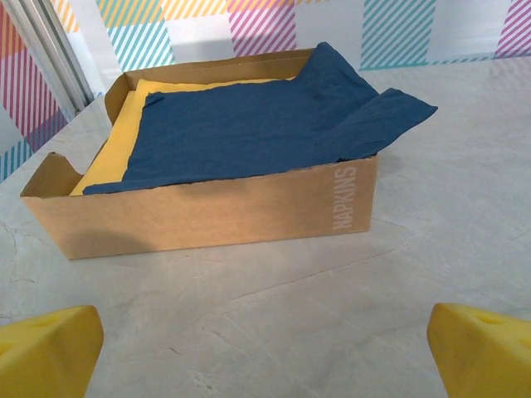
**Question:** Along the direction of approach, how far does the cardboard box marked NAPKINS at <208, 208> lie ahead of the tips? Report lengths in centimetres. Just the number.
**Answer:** 10.0

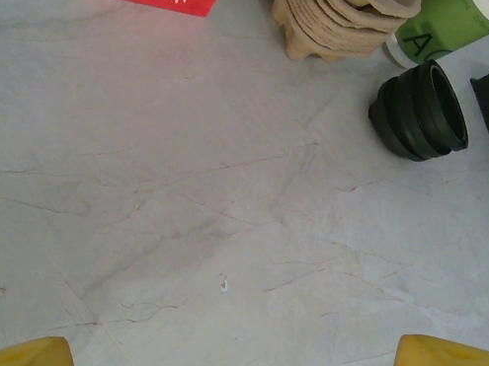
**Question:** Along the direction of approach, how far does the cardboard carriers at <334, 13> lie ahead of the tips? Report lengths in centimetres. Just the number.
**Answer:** 27.0

